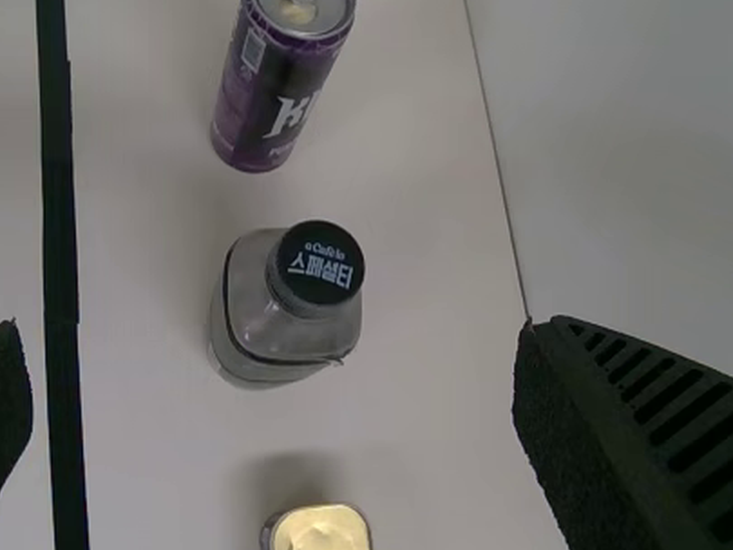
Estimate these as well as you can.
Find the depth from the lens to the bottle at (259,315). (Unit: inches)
13 inches
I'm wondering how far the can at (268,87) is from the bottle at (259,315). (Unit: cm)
13 centimeters
